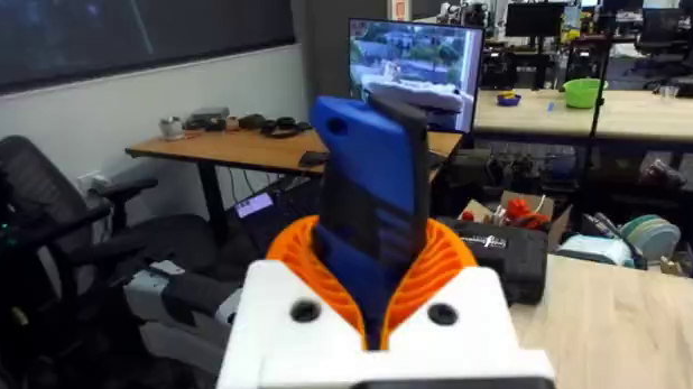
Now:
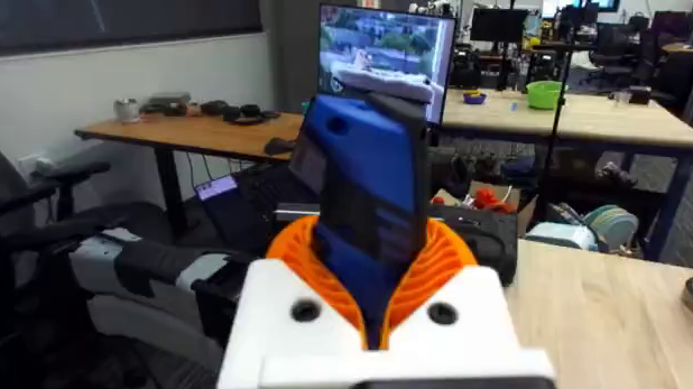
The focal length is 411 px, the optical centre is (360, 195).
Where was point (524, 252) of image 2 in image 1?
[553, 268]
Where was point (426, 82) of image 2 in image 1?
[455, 92]
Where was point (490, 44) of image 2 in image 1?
[526, 39]
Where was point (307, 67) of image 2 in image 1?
[339, 79]
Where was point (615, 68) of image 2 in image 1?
[663, 56]
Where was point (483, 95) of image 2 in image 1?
[518, 96]
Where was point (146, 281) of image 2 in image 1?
[189, 312]
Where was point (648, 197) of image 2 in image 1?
out of view
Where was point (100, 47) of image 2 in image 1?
[146, 70]
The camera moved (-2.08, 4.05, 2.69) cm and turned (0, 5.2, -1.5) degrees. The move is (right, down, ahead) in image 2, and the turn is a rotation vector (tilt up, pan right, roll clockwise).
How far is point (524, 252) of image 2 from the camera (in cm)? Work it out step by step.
Same point in image 1: (553, 268)
Lens distortion: small
Without the rotation = (553, 268) rotated by (0, -5.2, 1.5) degrees = (507, 270)
Shift in y = 270 - 252 = 18 px
Pixels from centre = 270 - 195 = 75 px
Depth = (focal length * move down - pixels from centre * move ahead) / shift = (411 * 4.05 - 75 * 2.69) / 18 = (1664.55 - 201.75) / 18 = 1462.8 / 18 = 81.3 cm
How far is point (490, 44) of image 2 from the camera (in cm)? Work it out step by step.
Same point in image 1: (526, 39)
Lens distortion: small
Without the rotation = (526, 39) rotated by (0, -5.2, 1.5) degrees = (488, 48)
Shift in y = 48 - 44 = 4 px, too small to triangulate
Depth: about 522.5 cm
